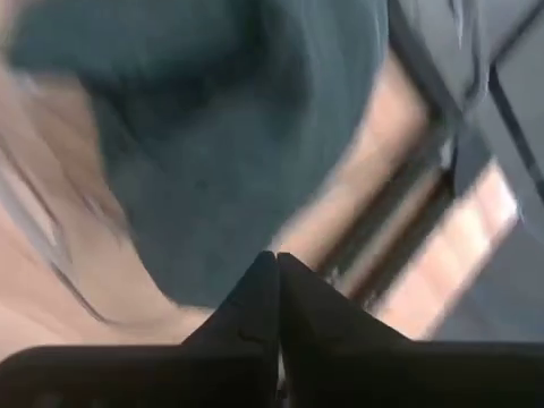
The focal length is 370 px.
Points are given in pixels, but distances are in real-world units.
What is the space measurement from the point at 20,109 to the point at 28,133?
0.048 feet

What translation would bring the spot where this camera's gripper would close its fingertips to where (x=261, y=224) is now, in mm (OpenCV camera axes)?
(-9, -5, 147)

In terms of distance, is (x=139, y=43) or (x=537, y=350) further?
(x=139, y=43)

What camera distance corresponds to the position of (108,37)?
21.4cm

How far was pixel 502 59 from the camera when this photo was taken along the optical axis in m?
1.706

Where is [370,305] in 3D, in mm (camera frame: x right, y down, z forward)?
(92, 96, 358)

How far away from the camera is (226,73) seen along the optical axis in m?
0.243

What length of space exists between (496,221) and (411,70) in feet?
0.724

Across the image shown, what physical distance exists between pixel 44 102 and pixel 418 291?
0.381 m

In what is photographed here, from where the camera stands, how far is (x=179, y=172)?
0.238 metres

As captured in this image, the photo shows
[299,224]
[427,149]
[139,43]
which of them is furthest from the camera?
[427,149]

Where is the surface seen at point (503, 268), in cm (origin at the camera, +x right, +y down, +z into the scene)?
(118.9, 33.0, 199.0)

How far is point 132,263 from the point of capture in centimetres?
26.0

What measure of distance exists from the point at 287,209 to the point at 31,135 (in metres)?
0.172

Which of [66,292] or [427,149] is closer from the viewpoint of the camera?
[66,292]

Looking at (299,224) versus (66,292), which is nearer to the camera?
(66,292)

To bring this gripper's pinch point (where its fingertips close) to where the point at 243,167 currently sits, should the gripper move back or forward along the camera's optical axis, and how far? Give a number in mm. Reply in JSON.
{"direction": "forward", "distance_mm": 135}

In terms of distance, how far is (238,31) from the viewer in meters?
0.241

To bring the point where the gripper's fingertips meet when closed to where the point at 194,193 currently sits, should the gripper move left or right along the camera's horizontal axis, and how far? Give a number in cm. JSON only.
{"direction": "left", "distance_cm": 5.3}

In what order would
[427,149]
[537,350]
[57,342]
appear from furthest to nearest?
[427,149] > [57,342] > [537,350]

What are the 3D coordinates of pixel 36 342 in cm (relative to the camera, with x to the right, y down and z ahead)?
(-16.4, 9.7, 24.2)

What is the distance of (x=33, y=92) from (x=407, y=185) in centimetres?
31.1

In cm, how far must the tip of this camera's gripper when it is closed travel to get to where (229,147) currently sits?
14.5

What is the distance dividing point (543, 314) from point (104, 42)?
2714mm

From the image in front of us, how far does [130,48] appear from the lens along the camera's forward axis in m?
0.220

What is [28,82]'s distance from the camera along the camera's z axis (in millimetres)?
209

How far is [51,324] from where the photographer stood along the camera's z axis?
0.798ft
